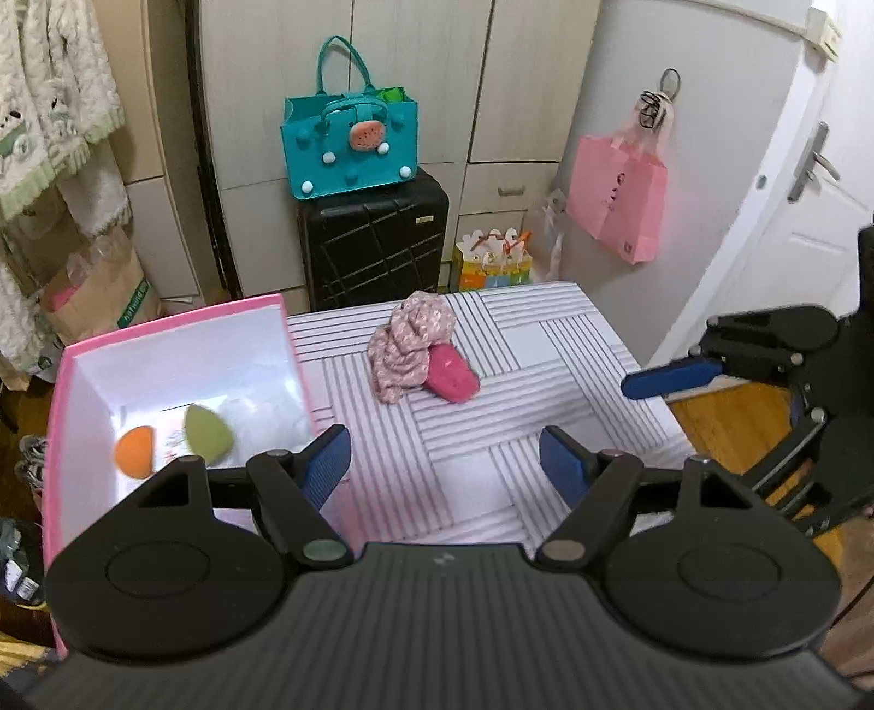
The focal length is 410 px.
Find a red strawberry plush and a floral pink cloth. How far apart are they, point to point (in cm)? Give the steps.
Red strawberry plush: pixel (454, 374), depth ≈ 36.1 cm
Floral pink cloth: pixel (407, 350), depth ≈ 34.9 cm
Offset in the image plane ≈ 4.6 cm
Depth offset = 36.1 - 34.9 = 1.2 cm
Distance = √(offset in the image plane² + depth offset²) = √(4.6² + 1.2²) = 4.8 cm
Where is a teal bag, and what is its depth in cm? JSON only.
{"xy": [349, 148], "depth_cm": 79.1}
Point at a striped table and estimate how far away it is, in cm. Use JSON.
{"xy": [491, 480], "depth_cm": 33.6}
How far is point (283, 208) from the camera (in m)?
1.002
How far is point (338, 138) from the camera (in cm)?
75.9
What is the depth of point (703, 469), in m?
0.083
